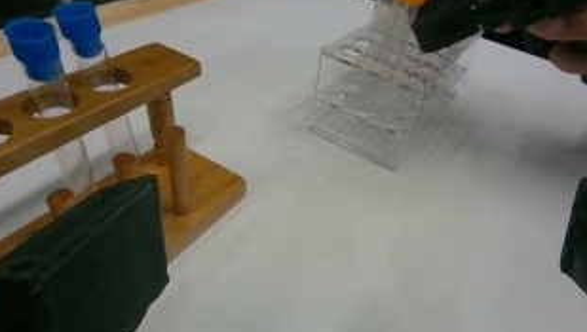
> Not the pixel distance, the real one: how far is the surface at 173,145 from the surface at 12,69, in meters? Roughly is fine.
0.25 metres.
> If I'm looking through this camera, how far away is the surface at 185,71, in meters? Roughly is fine.
0.23 metres.
> What is the distance between the camera and the surface at 371,35, in meters? Roughly is fine.
0.33 metres.
> Along the viewing direction, how far away is the surface at 527,166, in meters? Roughly is fine.
0.33 metres.
> Camera-to-surface at 173,145 range, in meters? Roughly is fine.
0.21 metres.
> Work out how far the surface at 361,38 is from the camera's viewpoint. [meters] Roughly is fine.
0.33 metres.
